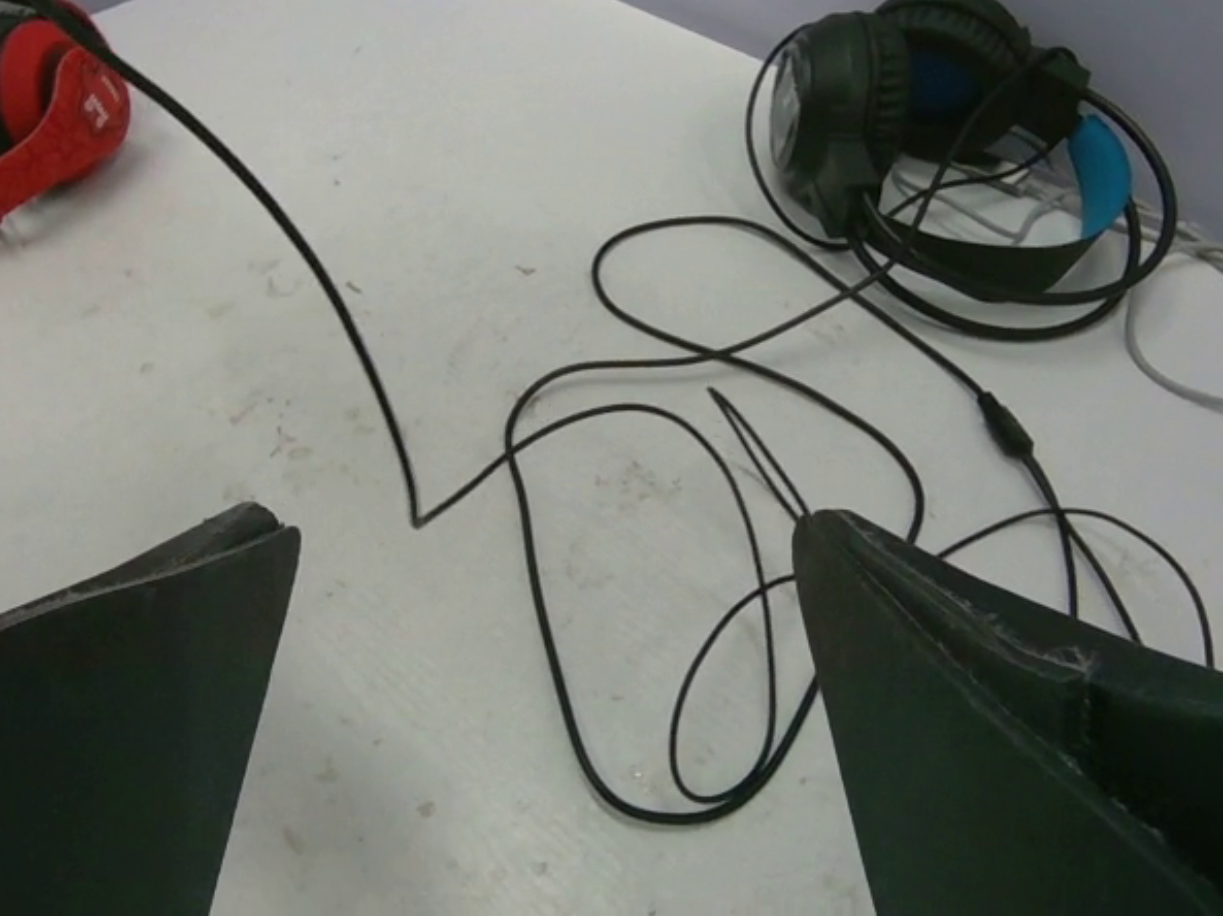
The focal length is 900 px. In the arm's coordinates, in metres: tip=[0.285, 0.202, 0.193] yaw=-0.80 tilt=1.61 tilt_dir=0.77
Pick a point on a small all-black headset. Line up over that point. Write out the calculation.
Small all-black headset: at (871, 60)
Going straight down, the gripper lands at: (546, 867)
Error right in the picture ≈ 0.163 m
Error up in the picture ≈ 0.356 m
Picture right, in the arm's axes = (cos(yaw), sin(yaw)) = (cos(-0.80), sin(-0.80)) = (0.697, -0.717)
Picture up, in the arm's axes = (-sin(yaw), cos(yaw)) = (0.717, 0.697)
Move = error right · picture right + error up · picture up = 0.163 · (0.697, -0.717) + 0.356 · (0.717, 0.697) = (0.369, 0.131) m
Goal = tip + move = (0.285, 0.202) + (0.369, 0.131) = (0.654, 0.333) m
Distance to move = √(0.369² + 0.131²) = 0.392 m
Lined up before moving (within 0.02 m)? 0.392 ≥ 0.02, so no
